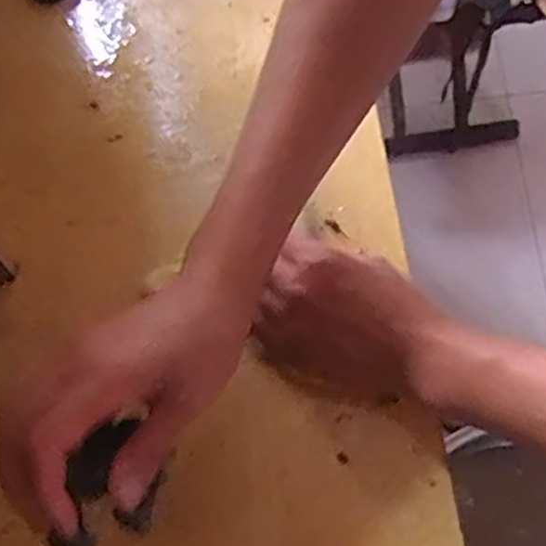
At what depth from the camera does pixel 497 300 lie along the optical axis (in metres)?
1.205

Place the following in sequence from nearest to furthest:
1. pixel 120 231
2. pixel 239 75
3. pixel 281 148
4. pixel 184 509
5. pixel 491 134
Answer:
pixel 281 148 < pixel 184 509 < pixel 120 231 < pixel 239 75 < pixel 491 134

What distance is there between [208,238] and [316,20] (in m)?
0.108

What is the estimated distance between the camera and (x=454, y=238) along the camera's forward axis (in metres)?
1.240

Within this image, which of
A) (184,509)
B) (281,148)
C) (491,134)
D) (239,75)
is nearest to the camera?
(281,148)

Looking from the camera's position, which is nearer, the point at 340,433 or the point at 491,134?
the point at 340,433

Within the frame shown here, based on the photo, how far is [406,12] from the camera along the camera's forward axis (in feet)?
1.138

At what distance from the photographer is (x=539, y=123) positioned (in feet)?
4.284

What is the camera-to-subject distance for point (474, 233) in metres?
1.246

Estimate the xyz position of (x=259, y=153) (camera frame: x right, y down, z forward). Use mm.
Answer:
(-6, -53, 337)

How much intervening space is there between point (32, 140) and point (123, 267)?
12.1 cm

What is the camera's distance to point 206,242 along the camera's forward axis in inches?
13.31

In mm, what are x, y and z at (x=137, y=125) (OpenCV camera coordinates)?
(-95, -101, 527)

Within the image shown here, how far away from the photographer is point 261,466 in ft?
1.327

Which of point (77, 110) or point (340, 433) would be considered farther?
point (77, 110)

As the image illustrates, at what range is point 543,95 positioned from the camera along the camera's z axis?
4.379 ft

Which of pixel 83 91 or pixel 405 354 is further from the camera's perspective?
pixel 83 91

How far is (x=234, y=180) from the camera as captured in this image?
1.118 ft

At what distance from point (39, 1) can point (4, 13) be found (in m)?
0.029

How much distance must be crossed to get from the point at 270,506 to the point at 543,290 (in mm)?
930

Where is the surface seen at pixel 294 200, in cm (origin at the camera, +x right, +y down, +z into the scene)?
(1.1, -3.3, 34.6)

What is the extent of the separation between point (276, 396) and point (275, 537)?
0.081 meters

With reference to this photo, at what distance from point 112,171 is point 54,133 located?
2.39 inches
